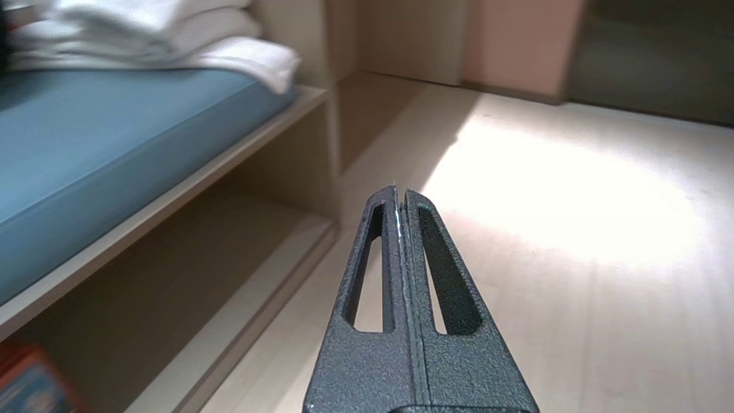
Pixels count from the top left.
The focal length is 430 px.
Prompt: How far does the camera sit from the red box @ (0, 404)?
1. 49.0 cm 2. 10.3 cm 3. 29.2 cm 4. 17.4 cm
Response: 1

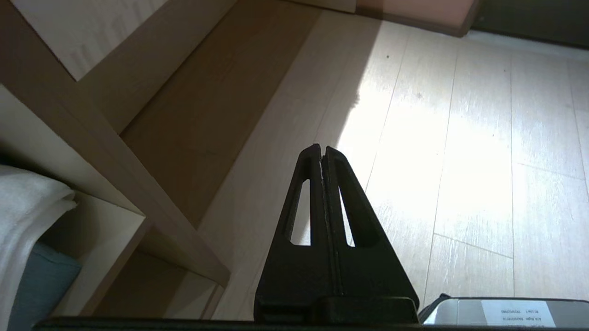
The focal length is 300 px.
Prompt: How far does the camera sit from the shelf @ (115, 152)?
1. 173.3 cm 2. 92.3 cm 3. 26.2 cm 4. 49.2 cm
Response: 3

